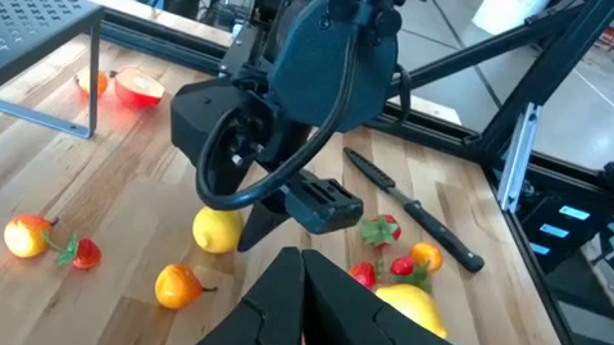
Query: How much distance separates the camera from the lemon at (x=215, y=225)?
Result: About 35.2 cm
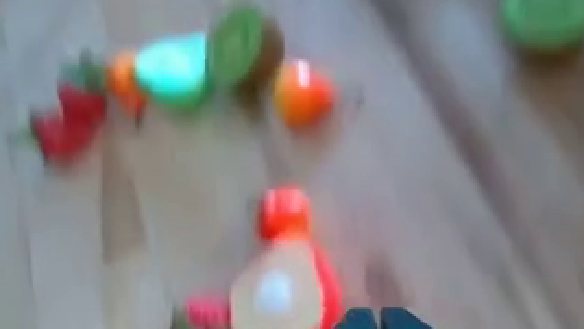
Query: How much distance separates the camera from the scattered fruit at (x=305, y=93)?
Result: About 33.5 cm
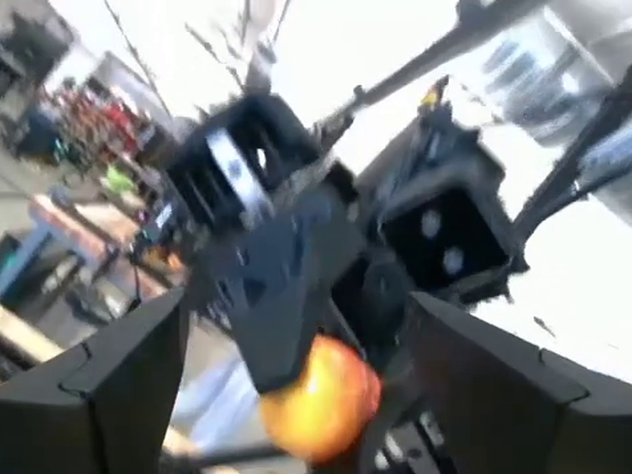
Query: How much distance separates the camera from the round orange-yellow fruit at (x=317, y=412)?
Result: About 11.0 cm
